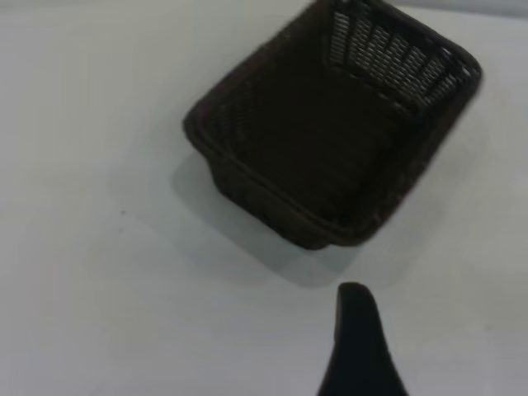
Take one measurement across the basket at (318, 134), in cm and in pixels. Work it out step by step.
Physical size ≈ 18.9 cm
Edges: (251, 56), (418, 175)
Apparent size = √((418 − 251)² + (175 − 56)²) = 205 px
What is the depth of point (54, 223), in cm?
48.3
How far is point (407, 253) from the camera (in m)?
0.520
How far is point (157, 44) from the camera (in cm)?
62.2
